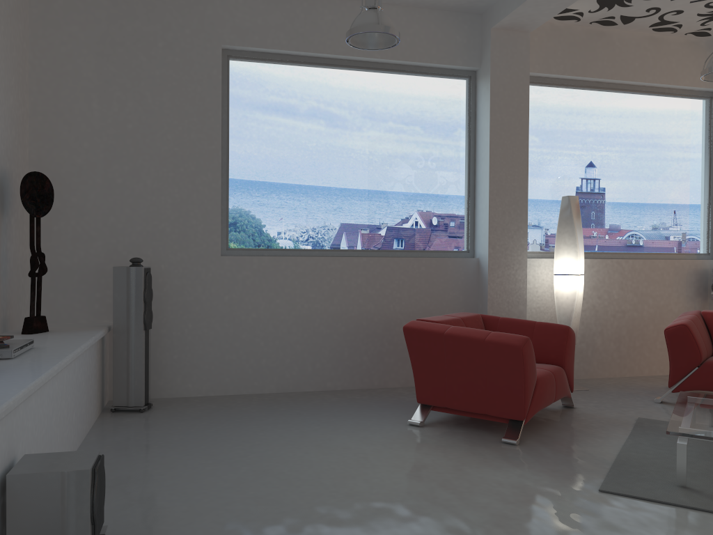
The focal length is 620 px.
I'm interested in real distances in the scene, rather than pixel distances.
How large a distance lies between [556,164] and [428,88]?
1524 millimetres

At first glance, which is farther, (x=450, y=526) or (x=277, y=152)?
(x=277, y=152)

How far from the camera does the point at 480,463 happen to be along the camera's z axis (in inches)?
142

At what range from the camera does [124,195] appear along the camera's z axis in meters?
5.10

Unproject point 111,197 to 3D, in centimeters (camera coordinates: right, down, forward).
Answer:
(-202, -57, 507)

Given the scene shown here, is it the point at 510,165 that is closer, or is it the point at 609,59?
the point at 510,165

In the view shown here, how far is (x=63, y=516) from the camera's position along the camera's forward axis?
235cm

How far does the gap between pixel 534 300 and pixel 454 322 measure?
1.63 metres

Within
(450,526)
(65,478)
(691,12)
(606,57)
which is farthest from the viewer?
(606,57)

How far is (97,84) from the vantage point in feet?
16.5

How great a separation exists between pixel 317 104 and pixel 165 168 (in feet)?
4.84

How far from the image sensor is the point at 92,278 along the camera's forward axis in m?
5.05

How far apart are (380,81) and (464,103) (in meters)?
0.85

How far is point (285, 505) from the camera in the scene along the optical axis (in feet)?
9.77

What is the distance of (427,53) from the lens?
5720mm

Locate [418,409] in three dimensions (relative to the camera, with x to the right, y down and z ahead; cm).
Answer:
(45, 103, 448)

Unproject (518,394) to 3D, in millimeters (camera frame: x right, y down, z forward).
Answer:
(1064, 835, 4058)

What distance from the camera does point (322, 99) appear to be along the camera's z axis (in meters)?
5.62

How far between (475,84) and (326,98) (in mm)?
1474

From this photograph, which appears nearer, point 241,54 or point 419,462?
point 419,462

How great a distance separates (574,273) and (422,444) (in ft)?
8.19

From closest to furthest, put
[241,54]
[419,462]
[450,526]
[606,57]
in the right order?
[450,526]
[419,462]
[241,54]
[606,57]

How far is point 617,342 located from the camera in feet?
20.6
